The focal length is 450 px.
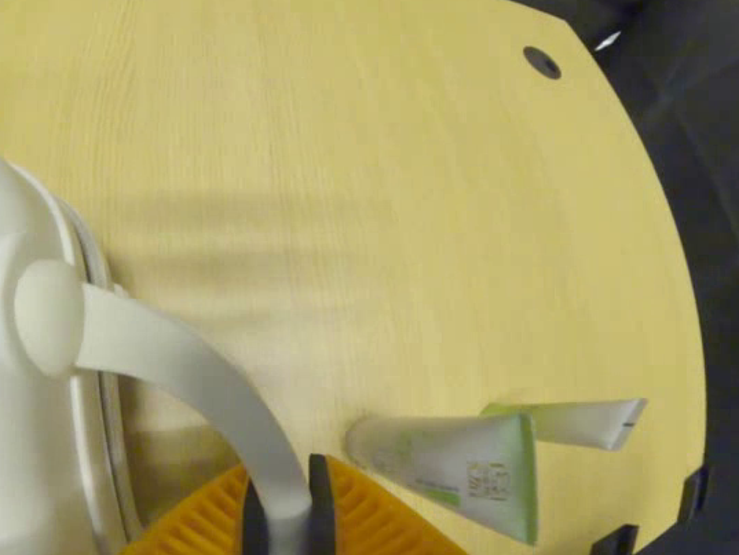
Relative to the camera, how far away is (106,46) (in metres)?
0.220

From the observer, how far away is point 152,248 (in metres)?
0.209

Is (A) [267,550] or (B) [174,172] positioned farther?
(B) [174,172]

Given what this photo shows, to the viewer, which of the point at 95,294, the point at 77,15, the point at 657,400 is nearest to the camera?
the point at 95,294

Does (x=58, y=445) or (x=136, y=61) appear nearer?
(x=58, y=445)

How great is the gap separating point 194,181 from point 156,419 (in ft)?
0.484

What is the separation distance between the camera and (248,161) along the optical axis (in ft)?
0.790

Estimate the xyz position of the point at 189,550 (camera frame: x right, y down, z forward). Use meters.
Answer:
(-0.039, 0.075, 0.080)

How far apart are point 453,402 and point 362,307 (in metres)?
0.089

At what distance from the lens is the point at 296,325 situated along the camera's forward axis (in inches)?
9.11

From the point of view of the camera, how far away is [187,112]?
232 mm

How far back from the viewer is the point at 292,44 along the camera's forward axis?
27.6cm

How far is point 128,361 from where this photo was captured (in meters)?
0.084

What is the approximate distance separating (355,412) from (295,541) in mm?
139

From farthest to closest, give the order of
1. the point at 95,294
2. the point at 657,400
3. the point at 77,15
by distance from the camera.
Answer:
the point at 657,400, the point at 77,15, the point at 95,294

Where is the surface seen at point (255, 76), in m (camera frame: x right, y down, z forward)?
(-0.070, -0.152, 0.257)

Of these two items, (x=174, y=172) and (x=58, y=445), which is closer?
(x=58, y=445)

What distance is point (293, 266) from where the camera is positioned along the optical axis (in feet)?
0.780

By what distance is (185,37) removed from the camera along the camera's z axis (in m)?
0.244

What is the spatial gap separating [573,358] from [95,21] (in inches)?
17.84

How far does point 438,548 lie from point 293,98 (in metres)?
0.279

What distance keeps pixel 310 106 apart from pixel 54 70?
6.96 inches

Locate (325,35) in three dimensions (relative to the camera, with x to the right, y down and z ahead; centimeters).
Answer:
(-2.5, -21.1, 29.0)
